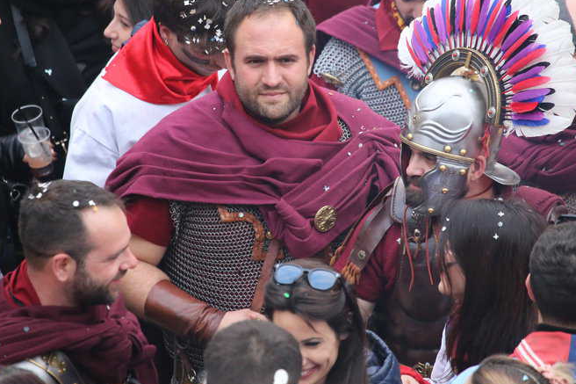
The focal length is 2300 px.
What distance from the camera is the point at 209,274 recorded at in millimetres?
8826

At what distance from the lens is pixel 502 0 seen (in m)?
8.68

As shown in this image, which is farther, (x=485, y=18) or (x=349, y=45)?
(x=349, y=45)

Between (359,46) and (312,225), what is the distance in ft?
10.1

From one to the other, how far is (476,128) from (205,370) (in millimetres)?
2693

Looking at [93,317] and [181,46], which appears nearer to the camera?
[93,317]

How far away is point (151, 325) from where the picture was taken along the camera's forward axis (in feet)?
31.5

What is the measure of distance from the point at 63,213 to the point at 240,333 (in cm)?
140

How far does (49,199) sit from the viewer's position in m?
7.56

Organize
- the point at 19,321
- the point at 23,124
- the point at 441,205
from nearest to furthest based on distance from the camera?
the point at 19,321 < the point at 441,205 < the point at 23,124

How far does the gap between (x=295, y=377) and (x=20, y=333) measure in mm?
1270

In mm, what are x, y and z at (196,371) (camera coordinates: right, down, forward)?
(-358, 698, 8978)

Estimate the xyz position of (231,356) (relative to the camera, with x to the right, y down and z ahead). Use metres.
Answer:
(-0.15, 0.44, 6.13)

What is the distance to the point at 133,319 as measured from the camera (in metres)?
8.09

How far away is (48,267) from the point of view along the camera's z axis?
7.44m

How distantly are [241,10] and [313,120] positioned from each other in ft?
1.76

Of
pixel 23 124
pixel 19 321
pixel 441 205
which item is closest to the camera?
pixel 19 321

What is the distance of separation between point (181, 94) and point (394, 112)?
189cm

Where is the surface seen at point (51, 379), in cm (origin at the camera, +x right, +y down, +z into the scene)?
(-73, 58, 710)

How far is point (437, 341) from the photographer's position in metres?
8.87

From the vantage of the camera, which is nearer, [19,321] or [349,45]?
[19,321]

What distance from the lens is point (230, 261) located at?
878cm

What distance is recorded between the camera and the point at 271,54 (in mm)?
8779
